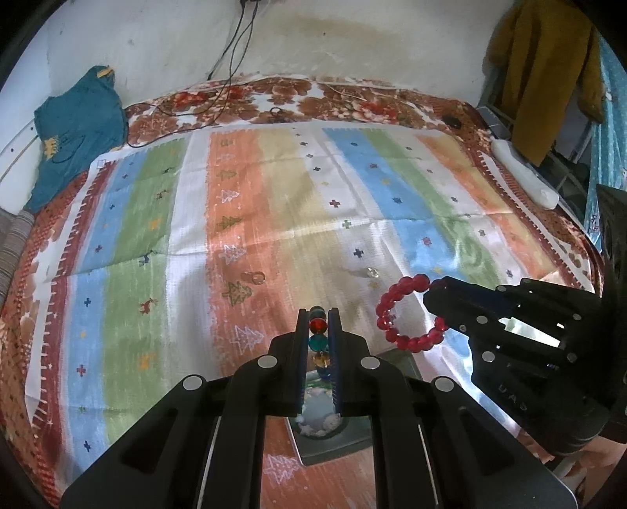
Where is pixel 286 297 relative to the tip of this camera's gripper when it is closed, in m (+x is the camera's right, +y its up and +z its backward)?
(-0.042, -0.019, -0.192)

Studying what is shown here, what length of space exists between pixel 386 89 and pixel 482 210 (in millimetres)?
685

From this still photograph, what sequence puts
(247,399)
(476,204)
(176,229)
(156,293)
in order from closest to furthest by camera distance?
1. (247,399)
2. (156,293)
3. (176,229)
4. (476,204)

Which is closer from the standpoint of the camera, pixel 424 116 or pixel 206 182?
pixel 206 182

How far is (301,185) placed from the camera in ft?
1.501

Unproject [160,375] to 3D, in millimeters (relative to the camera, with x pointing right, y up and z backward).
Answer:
(-193, -144, -223)

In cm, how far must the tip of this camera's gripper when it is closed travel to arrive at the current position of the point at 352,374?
5.9

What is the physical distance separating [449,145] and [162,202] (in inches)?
35.79

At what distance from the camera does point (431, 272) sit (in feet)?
1.238

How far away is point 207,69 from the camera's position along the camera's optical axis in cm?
63.0

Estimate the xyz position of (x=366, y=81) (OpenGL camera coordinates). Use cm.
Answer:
(20.9, 75.9, -81.3)

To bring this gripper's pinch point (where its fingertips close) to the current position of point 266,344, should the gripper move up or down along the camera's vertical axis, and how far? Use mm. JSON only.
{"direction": "down", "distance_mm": 72}

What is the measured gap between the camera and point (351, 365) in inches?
3.02

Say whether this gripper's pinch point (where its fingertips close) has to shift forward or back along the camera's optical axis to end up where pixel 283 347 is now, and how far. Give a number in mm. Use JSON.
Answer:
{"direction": "back", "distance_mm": 42}

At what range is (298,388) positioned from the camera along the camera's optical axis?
66 millimetres

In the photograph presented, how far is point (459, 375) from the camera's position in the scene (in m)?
0.261

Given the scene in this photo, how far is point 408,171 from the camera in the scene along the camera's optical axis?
558 mm

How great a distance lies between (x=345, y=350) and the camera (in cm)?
8.5

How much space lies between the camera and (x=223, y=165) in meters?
0.468

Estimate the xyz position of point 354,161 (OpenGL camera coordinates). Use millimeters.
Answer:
(87, 231, -537)

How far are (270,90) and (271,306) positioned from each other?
2.572 feet

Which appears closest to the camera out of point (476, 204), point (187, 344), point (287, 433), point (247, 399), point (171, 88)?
point (247, 399)

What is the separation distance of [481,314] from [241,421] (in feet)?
0.438

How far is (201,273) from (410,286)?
0.924 feet

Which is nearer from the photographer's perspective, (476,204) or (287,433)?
(287,433)

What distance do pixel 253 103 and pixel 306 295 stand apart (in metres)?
0.693

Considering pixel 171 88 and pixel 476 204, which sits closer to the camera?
pixel 476 204
